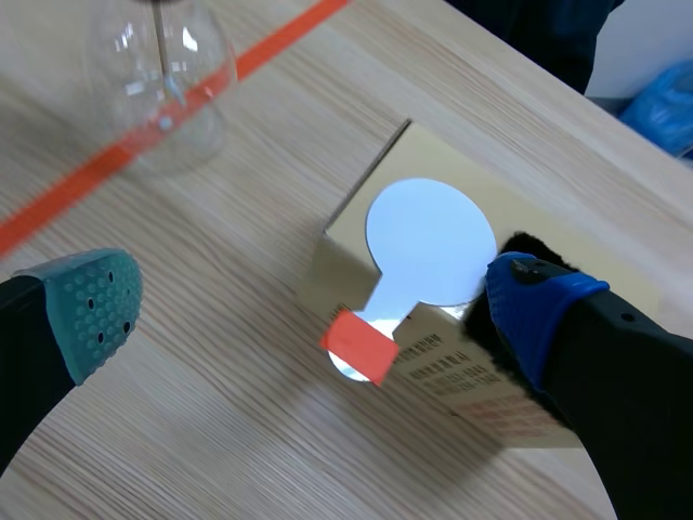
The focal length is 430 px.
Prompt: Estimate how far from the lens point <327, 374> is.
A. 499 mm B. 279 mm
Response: B. 279 mm

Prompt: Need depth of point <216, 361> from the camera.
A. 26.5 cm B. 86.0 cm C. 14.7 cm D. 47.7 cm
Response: A. 26.5 cm

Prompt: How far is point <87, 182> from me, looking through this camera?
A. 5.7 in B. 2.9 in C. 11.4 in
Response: C. 11.4 in

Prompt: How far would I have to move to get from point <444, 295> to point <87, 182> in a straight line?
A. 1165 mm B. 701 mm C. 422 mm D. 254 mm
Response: D. 254 mm

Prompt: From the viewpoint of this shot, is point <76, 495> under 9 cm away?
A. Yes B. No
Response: B. No

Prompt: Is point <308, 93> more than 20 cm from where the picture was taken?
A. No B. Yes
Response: B. Yes

